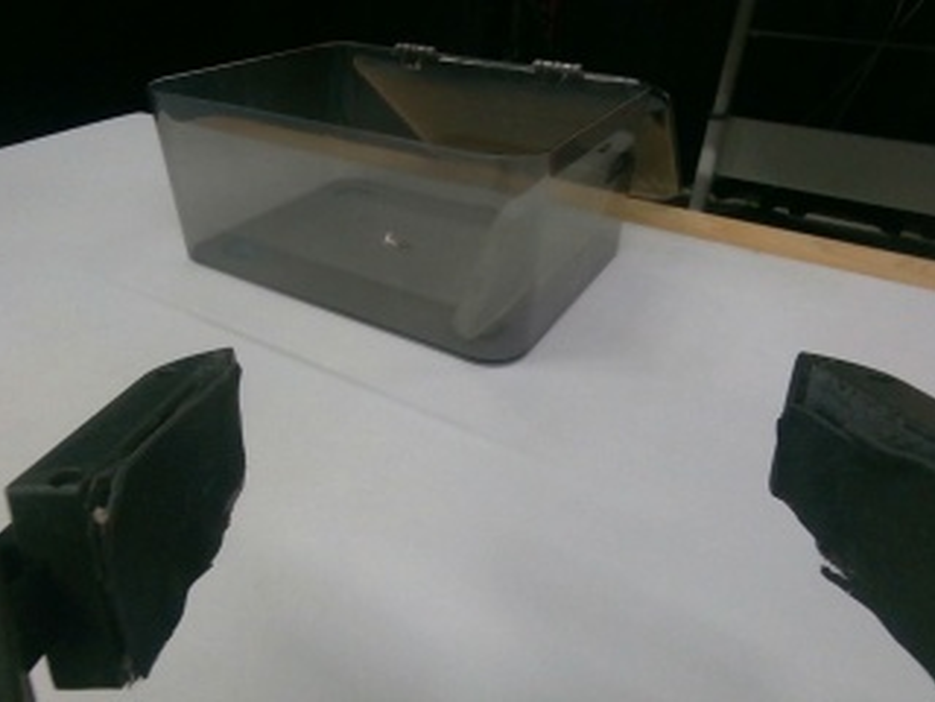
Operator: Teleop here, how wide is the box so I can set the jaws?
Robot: About 25.3 centimetres.
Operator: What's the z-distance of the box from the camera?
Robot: About 26.7 centimetres.
